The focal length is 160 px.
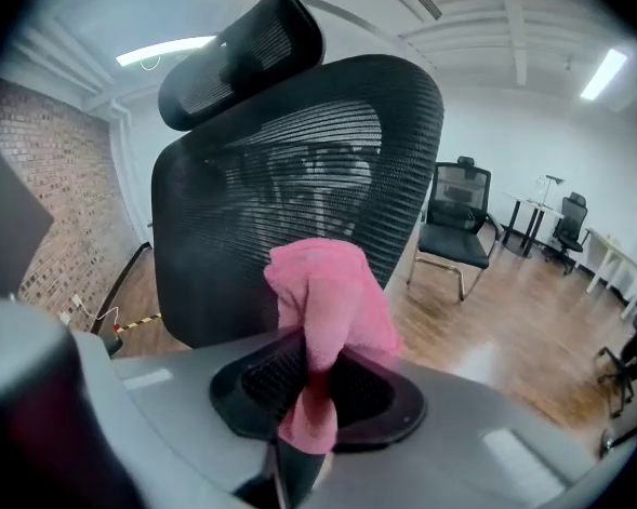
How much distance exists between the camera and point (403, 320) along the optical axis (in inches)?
37.58

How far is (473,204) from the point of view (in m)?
0.935

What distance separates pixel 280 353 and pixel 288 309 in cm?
3.4

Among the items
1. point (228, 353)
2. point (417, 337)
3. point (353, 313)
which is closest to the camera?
point (228, 353)

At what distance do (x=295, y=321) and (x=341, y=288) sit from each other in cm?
4.0

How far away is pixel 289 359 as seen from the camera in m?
0.077

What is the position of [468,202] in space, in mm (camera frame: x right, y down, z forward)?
(1157, -394, 952)

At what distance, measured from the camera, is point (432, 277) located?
124.8cm

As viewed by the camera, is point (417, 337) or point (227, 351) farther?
point (417, 337)

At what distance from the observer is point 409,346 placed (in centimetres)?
80.1

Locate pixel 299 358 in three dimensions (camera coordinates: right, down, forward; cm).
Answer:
(-1.2, 6.0, 8.6)

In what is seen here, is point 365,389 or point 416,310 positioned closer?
point 365,389

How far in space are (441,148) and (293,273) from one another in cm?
395.0

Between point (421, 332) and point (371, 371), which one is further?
point (421, 332)

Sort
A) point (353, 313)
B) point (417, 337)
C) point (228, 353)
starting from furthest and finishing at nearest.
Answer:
point (417, 337) > point (353, 313) > point (228, 353)

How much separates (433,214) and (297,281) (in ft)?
4.797

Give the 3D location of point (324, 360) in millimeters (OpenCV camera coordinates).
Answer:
(3, 62, 87)

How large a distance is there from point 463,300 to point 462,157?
115.47 inches

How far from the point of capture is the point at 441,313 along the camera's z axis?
0.941 meters

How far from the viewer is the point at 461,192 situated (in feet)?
3.166

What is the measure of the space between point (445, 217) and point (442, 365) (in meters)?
1.072

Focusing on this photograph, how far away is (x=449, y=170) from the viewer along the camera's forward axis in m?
0.960

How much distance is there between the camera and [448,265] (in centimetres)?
132.7
